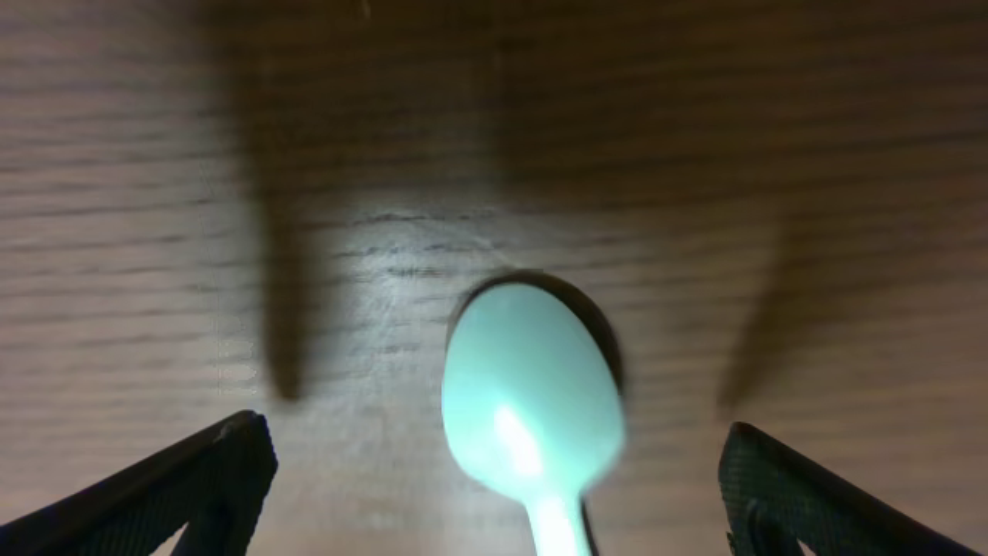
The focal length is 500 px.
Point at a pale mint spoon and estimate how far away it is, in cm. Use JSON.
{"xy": [533, 417], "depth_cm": 9.2}
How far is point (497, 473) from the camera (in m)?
0.10
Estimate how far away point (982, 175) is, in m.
0.07
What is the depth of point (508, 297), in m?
0.09
